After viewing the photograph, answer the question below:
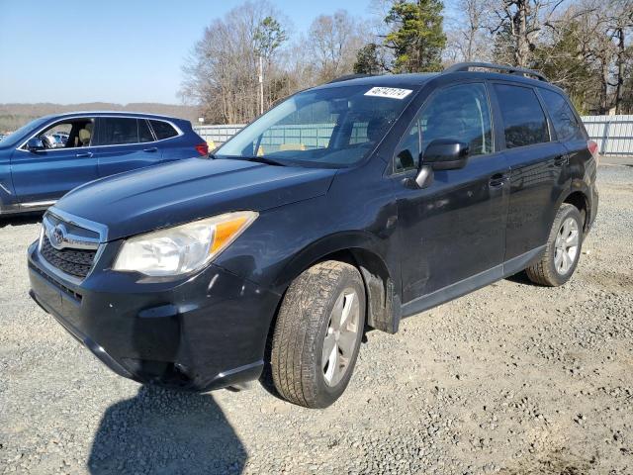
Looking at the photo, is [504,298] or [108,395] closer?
[108,395]

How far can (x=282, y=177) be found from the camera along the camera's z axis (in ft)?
8.36

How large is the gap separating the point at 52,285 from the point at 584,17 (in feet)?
115

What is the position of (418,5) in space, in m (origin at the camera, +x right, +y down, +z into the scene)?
(8.26, -18.72, 38.88)

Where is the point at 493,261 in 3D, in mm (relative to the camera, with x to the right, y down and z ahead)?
(1282, 176, 3498)

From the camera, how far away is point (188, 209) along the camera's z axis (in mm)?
2182

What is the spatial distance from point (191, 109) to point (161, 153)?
170ft

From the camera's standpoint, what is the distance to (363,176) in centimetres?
264

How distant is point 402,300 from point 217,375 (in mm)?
1226

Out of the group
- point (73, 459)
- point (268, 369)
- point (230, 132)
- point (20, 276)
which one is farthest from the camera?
point (230, 132)

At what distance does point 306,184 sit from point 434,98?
1.24m

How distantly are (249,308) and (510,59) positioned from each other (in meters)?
29.8

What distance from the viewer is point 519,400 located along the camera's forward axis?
269 centimetres

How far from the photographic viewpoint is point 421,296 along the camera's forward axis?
300cm

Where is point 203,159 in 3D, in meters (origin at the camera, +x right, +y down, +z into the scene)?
(-0.81, -0.56, 3.46)

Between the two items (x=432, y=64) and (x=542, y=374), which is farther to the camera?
(x=432, y=64)

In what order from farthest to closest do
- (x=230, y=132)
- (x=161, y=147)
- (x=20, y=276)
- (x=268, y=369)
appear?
(x=230, y=132) → (x=161, y=147) → (x=20, y=276) → (x=268, y=369)

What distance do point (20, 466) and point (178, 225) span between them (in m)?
1.29

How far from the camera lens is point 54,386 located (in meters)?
2.80

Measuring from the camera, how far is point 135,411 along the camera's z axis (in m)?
2.57

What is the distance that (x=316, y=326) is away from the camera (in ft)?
7.64

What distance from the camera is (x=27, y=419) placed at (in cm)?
249

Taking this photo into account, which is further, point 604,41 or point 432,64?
point 432,64
